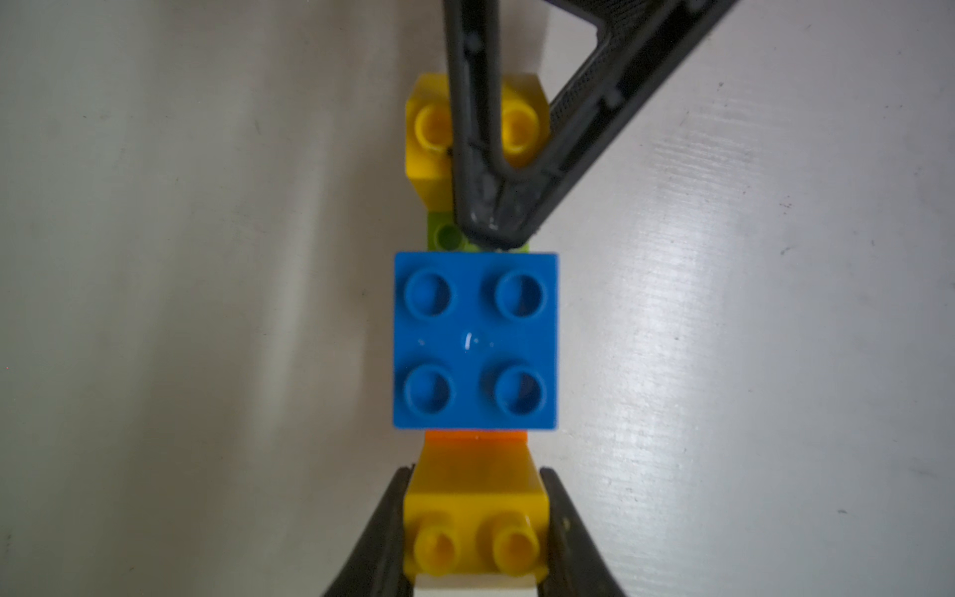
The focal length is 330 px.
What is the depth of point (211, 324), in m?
0.16
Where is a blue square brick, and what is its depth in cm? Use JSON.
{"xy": [475, 303], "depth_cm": 7.4}
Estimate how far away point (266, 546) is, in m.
0.15
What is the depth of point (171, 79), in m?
0.16
